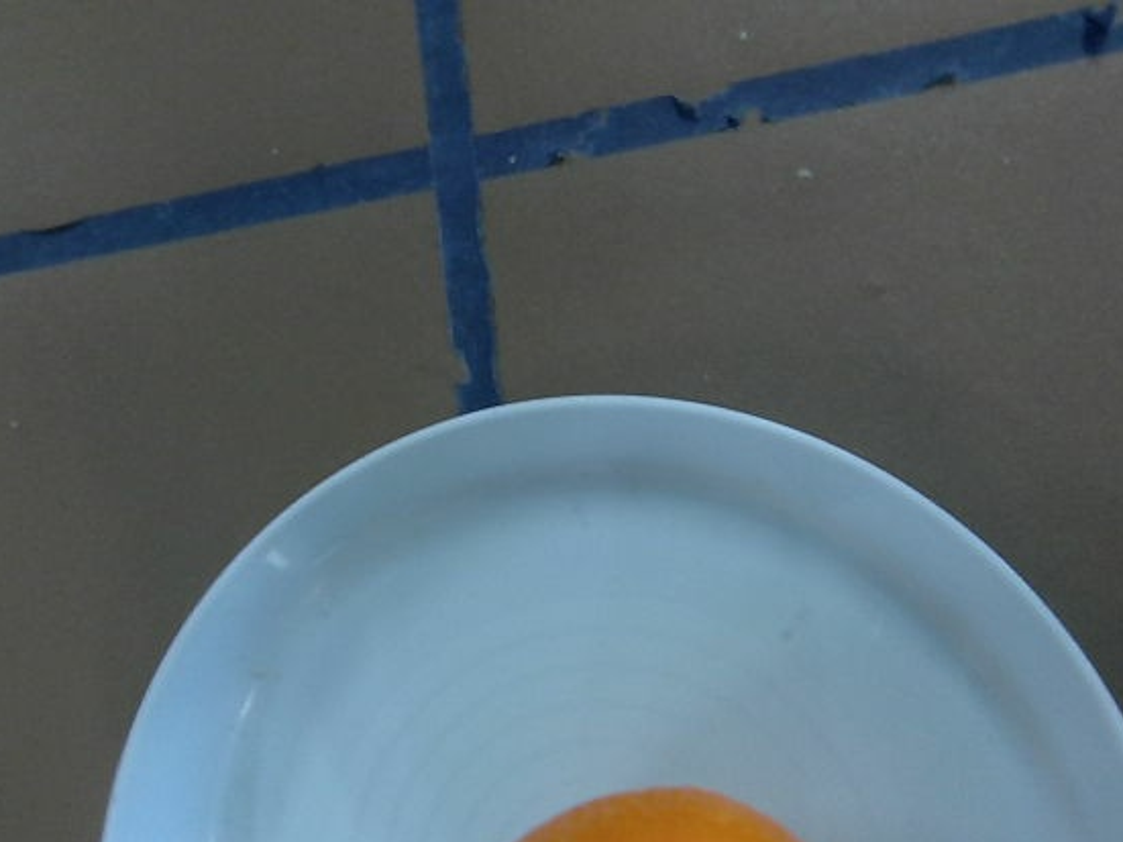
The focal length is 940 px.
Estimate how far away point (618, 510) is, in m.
0.180
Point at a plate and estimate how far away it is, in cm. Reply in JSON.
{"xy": [557, 602], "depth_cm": 18.2}
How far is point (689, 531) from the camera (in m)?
0.178
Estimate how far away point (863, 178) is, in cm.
18.2
